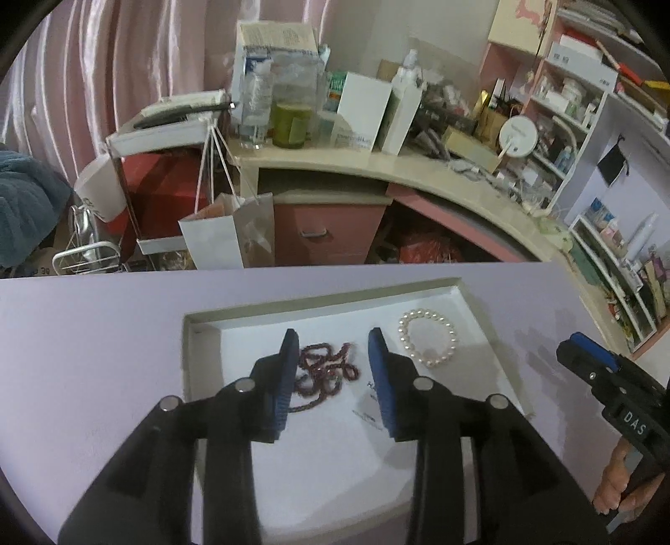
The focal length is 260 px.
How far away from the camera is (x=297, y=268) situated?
0.909 feet

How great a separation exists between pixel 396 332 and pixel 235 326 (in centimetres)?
15.2

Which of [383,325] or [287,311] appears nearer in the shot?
[287,311]

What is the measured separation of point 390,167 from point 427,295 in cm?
39.3

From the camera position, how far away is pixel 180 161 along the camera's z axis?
0.496 m

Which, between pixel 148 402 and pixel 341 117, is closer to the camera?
pixel 148 402

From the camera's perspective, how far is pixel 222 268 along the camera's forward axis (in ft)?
1.631

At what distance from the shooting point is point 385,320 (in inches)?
9.92

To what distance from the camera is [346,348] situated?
22.4 cm

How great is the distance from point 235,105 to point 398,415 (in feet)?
1.657

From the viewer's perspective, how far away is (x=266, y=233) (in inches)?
22.15

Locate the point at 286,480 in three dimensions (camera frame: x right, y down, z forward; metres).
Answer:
(-0.035, 0.150, 0.140)

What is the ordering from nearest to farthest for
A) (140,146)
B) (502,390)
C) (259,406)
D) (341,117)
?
(259,406), (502,390), (140,146), (341,117)

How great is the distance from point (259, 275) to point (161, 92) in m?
0.745

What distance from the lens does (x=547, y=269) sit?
16.81 inches

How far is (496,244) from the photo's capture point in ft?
1.897

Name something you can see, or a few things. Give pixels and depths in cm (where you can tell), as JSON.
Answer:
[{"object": "cluttered curved desk", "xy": [419, 172], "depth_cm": 59.2}, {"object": "white paper bag", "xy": [228, 235], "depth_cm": 44.8}, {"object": "white pearl bracelet", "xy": [427, 342]}, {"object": "shallow white tray", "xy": [201, 336], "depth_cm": 19.6}, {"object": "dark red bead necklace", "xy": [325, 371]}]

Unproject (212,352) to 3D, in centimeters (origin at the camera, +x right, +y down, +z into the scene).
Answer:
(-10.3, 6.6, 19.3)
